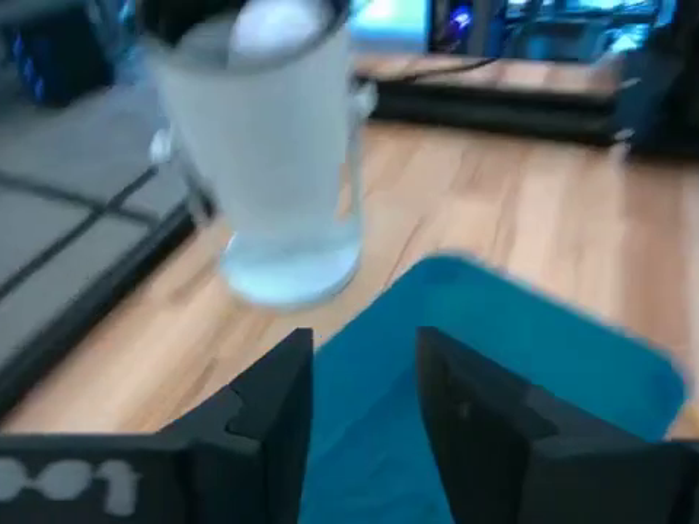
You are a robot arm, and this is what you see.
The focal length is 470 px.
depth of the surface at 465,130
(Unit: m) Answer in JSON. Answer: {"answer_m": 0.488}
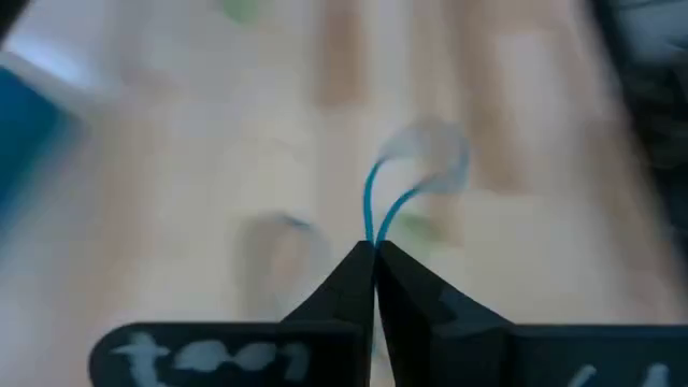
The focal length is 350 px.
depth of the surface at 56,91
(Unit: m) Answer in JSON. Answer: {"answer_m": 0.319}
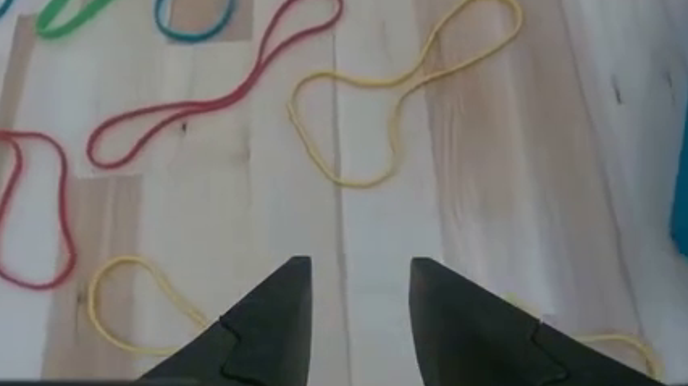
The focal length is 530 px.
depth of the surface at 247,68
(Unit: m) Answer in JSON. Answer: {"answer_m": 0.271}
